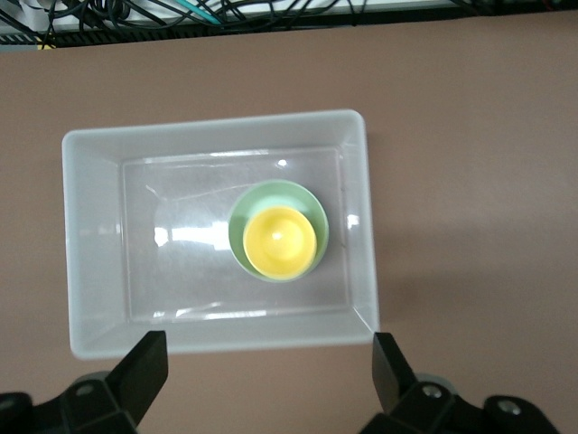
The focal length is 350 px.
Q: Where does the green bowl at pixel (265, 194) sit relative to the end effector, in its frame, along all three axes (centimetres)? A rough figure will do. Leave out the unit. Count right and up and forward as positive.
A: -2, 7, 28
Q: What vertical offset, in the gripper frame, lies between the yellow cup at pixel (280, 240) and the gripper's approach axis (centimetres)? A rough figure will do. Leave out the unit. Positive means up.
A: 2
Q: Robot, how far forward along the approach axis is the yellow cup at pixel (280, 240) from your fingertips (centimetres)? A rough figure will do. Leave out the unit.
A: 22
